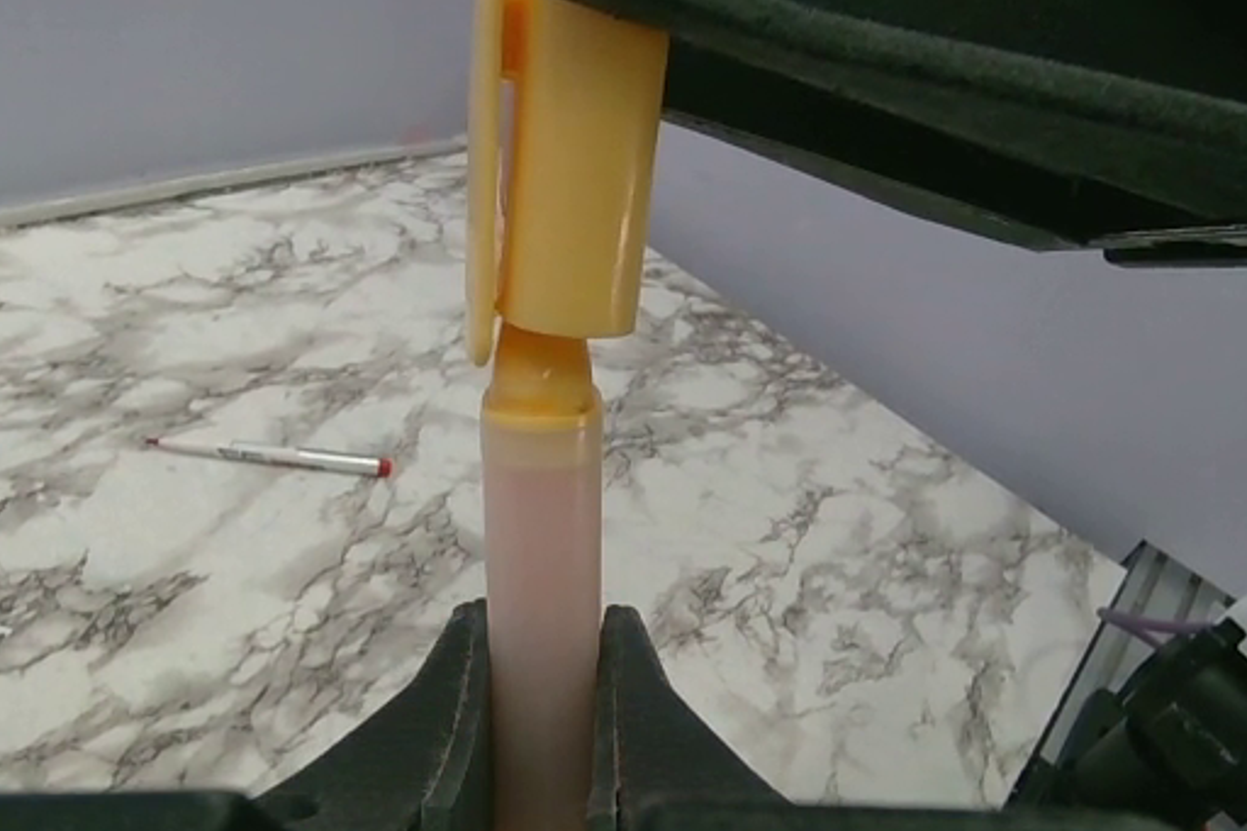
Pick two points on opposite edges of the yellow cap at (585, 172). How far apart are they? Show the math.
Physical span ≈ 1.8 cm
Edge pixels: (471, 166), (648, 176)
Span in the image = sqrt((648 - 471)^2 + (176 - 166)^2) = 177 px
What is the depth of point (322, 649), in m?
0.471
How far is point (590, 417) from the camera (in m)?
0.107
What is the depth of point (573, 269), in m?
0.097
